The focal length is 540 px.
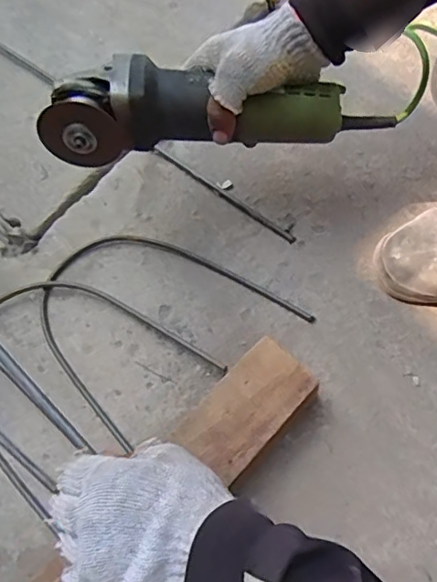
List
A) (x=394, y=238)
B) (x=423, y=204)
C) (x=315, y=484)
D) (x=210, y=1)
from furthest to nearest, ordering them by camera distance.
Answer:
(x=210, y=1), (x=423, y=204), (x=394, y=238), (x=315, y=484)

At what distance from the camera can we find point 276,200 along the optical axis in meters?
0.675

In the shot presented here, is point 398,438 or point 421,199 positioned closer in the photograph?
point 398,438

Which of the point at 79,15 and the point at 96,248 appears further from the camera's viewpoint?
the point at 79,15

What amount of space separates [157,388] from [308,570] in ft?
1.114

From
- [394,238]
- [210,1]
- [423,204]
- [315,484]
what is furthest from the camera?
[210,1]

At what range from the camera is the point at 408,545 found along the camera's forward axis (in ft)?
1.571

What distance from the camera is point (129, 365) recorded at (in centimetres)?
60.5

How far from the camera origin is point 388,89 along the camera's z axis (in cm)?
72.8

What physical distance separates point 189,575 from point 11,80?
765 millimetres

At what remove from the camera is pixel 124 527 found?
333 mm

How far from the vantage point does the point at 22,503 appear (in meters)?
0.553

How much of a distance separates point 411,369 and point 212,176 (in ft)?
1.121

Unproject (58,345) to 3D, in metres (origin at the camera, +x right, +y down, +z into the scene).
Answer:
(-0.170, 0.062, 0.623)

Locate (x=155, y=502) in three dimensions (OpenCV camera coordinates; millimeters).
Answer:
(-37, 130, 335)

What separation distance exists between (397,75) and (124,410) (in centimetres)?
56.3

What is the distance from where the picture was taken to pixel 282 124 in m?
0.543

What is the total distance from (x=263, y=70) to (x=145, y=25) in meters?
0.440

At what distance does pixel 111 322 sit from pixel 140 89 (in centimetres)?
24.9

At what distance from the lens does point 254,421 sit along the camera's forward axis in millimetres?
498

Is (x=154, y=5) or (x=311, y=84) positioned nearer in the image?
(x=311, y=84)

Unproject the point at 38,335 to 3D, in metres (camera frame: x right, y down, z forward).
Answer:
(-0.196, 0.052, 0.638)

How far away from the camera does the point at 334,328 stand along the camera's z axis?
0.583m
